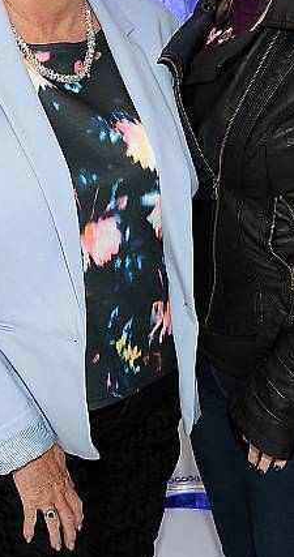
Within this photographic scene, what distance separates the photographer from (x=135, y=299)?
1.59 meters

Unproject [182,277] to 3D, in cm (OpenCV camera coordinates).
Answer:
(5, 0, 162)

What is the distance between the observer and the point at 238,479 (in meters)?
1.73

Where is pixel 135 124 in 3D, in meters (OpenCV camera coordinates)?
(-0.02, -0.20, 1.58)

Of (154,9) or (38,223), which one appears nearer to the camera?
(38,223)

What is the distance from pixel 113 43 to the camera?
64.3 inches

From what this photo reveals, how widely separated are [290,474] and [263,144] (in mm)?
433

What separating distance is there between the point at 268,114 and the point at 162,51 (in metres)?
0.25

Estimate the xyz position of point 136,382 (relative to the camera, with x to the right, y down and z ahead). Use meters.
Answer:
(-0.01, 0.14, 1.63)

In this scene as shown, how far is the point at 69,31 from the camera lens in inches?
62.9

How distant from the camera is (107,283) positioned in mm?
1553

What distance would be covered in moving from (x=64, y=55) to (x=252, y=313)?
417 millimetres

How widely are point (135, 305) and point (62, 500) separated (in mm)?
275

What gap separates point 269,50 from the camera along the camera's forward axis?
5.00ft

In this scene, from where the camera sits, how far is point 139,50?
1.68 m

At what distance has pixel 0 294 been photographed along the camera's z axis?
4.96 feet

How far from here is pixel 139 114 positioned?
1.59m

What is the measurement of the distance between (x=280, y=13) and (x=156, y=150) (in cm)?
23

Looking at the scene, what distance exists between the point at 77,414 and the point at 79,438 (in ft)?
0.14
